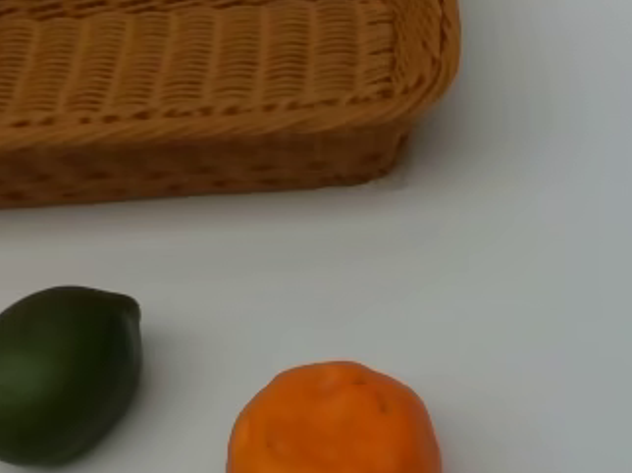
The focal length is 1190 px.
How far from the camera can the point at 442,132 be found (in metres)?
0.586

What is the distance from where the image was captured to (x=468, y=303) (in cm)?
50.3

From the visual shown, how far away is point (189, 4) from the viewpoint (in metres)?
0.698

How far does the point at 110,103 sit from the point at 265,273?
0.167 metres

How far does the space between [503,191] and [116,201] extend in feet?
0.594

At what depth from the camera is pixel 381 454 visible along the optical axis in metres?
0.382

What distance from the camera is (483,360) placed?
479 mm

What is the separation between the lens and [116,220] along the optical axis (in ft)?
1.866

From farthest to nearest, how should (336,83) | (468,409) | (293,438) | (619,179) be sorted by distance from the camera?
(336,83) > (619,179) > (468,409) > (293,438)

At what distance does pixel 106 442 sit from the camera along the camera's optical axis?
47.5cm

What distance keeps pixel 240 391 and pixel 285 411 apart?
9.0cm

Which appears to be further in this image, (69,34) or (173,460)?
(69,34)

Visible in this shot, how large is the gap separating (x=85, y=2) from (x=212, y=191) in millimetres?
189

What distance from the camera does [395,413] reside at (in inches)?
15.53

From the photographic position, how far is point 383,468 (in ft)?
1.245

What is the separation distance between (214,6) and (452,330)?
28.9cm

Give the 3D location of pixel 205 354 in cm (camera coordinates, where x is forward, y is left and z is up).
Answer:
(50.2, 4.6, -4.9)

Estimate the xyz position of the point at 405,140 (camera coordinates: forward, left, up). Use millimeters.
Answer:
(545, -41, 44)

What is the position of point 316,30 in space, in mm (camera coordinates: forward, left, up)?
(672, -1, 114)

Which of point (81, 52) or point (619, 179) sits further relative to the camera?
point (81, 52)

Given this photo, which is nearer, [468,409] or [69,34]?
[468,409]

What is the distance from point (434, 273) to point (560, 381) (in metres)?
0.081

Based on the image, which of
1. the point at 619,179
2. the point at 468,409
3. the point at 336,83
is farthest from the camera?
the point at 336,83
